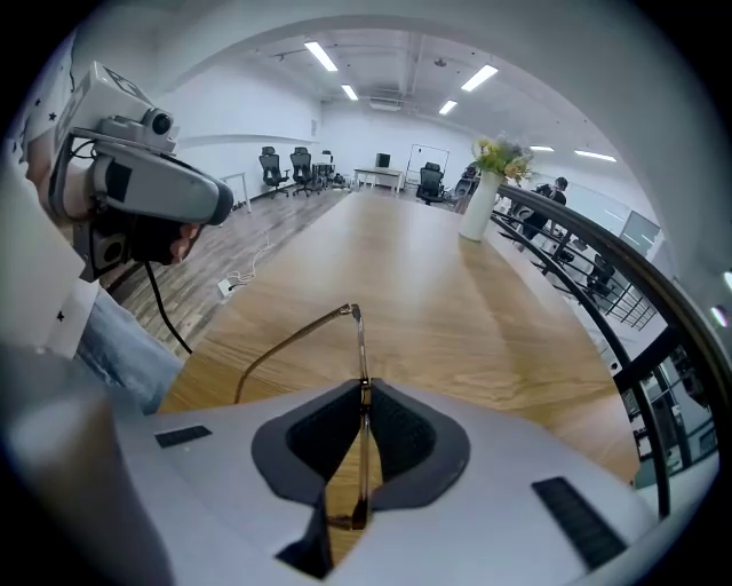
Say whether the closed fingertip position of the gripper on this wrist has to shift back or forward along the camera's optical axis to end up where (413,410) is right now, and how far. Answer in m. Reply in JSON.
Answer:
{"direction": "back", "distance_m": 0.039}

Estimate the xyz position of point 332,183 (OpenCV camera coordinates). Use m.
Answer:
(-1.071, -3.341, 4.666)

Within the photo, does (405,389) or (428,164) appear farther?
(428,164)

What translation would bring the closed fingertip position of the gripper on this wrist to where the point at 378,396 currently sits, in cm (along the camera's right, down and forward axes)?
(1.3, 0.8, -1.3)

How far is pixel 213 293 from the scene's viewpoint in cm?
113.4

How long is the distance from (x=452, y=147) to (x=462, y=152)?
0.354m

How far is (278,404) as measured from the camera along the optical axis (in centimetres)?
6.4

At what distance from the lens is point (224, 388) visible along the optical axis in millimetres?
130

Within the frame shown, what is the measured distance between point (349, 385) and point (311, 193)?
4.797 m

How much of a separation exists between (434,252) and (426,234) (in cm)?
12.4

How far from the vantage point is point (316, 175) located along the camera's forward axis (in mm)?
3954

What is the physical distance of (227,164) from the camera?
82.25 inches

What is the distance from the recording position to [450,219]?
2.357 ft

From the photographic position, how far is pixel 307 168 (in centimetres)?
325.0

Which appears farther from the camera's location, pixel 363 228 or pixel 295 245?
pixel 363 228

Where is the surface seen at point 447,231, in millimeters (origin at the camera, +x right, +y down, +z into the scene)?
(289, -223, 569)

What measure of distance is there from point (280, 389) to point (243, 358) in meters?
0.058

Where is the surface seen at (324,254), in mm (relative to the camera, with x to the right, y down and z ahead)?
(-87, -78, 336)

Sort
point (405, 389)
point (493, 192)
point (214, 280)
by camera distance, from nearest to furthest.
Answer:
point (405, 389) < point (493, 192) < point (214, 280)

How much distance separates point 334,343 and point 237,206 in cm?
385.1

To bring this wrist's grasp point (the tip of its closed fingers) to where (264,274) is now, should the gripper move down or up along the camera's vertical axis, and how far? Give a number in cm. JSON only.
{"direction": "up", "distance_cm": 8.6}

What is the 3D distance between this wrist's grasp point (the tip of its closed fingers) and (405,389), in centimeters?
3.3

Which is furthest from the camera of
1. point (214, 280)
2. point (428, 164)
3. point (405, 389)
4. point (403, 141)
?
point (403, 141)

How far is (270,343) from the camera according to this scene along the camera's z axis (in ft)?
0.588

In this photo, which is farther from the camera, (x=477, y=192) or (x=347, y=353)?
(x=477, y=192)

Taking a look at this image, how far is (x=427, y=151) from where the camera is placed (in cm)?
415.1

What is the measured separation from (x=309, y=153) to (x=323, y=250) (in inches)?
165.41
